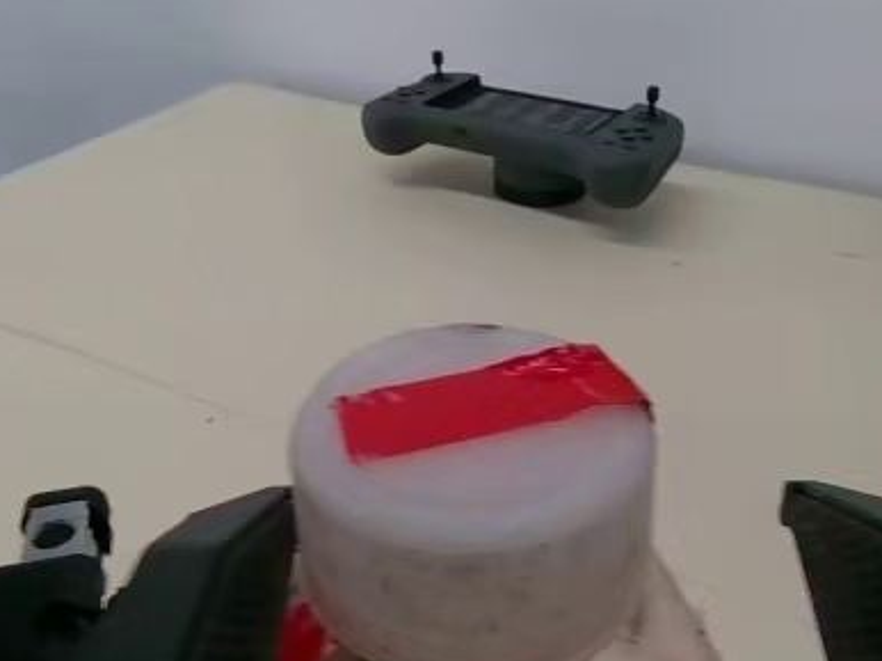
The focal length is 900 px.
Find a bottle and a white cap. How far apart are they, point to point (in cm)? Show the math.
Bottle: at (519, 657), depth ≈ 9.0 cm
White cap: at (474, 566), depth ≈ 8.2 cm
Offset in the image plane ≈ 1.1 cm
Depth offset = 9.0 - 8.2 = 0.8 cm
Distance = sqrt(offset in the image plane^2 + depth offset^2) = sqrt(1.1^2 + 0.8^2) = 1.4 cm
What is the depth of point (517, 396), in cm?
9.3
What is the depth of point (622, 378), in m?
0.096
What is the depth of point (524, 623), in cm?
8.7
